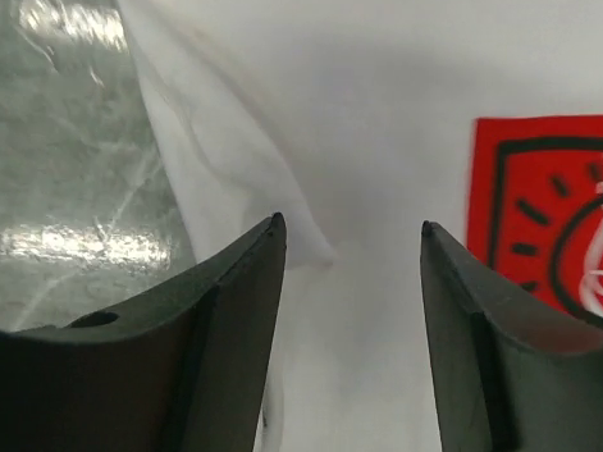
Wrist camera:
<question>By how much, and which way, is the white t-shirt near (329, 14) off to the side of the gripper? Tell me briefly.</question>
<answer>1.2cm to the left, more or less.</answer>
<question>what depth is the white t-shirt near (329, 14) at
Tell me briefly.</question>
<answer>I'd say 20.1cm.</answer>
